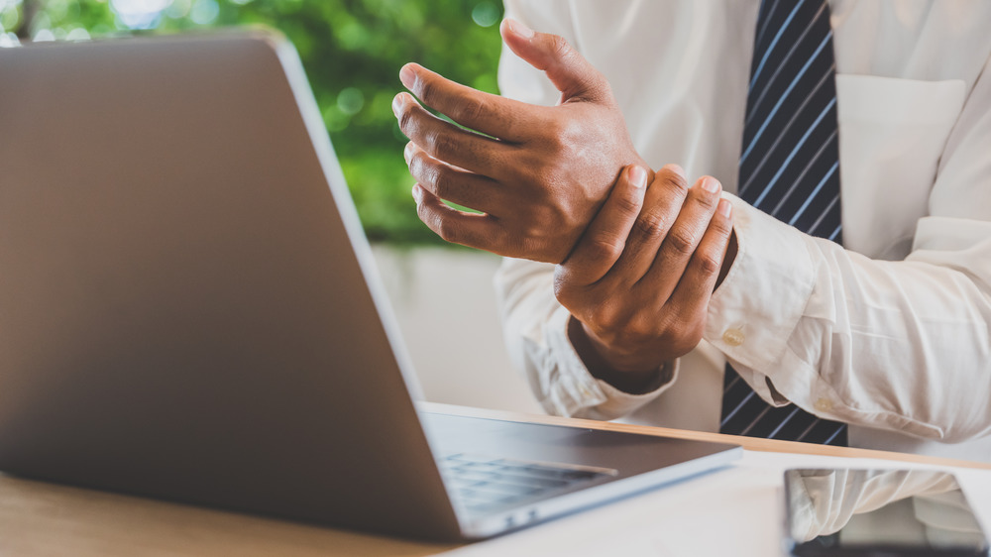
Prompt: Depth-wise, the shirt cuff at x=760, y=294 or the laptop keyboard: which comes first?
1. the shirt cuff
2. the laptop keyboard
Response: 2

